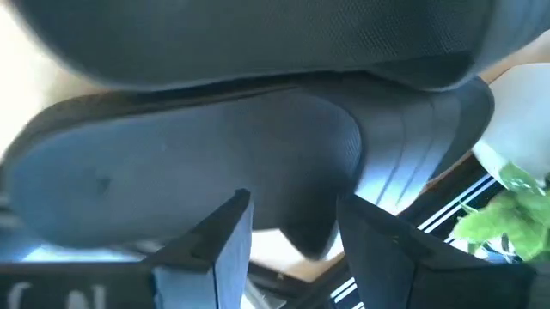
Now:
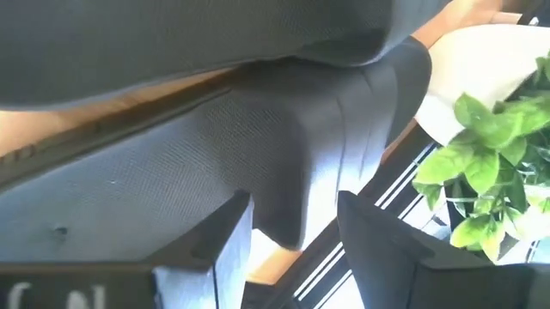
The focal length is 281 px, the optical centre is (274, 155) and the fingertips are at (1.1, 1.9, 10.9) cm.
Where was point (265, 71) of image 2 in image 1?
[337, 78]
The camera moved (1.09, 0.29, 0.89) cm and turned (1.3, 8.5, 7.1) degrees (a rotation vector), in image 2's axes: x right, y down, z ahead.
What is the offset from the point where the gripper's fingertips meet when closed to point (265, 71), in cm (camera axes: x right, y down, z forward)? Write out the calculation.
Match in image 1: (337, 78)
Lens distortion: small
Corrected for the turn = (337, 78) rotated by (-1.3, -8.5, -7.1) degrees = (285, 82)
Shift in x = 285 - 265 = 20 px
Pixels from centre = 285 - 274 = 11 px
Depth = (focal length · move right - pixels from centre · move ahead) / shift = (281 · 1.09 - 11 · 0.89) / 20 = (306.29 - 9.79) / 20 = 296.5 / 20 = 14.8 cm
Right of the camera = (x - centre x) · depth / focal length = (265 - 274) · 14.8 / 281 = -0.5 cm
Down from the camera = (y - centre y) · depth / focal length = (71 - 155) · 14.8 / 281 = -4.4 cm
From the fingertips = (right, down, depth) - fingertips = (-0.5, -4.4, 14.8) - (1.1, 1.9, 10.9) = (-1.6, -6.3, 3.9) cm
Would closing now pinch that exact spot? no
